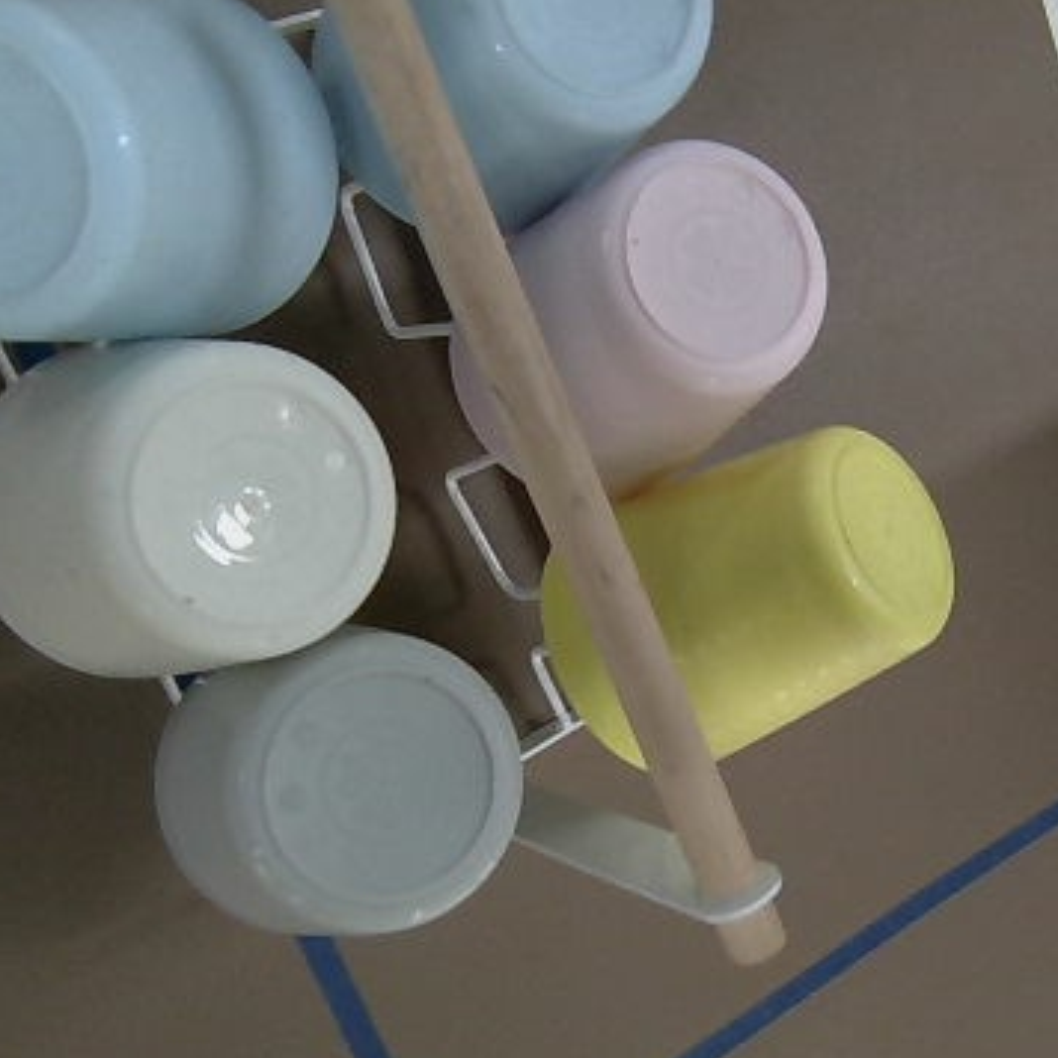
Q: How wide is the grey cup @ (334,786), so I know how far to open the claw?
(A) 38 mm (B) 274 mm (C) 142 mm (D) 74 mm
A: D
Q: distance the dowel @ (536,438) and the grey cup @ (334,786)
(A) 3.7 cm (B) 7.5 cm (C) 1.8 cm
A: B
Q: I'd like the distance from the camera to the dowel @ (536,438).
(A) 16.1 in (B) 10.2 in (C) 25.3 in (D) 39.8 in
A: B
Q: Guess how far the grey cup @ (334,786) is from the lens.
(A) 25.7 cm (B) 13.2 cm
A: A
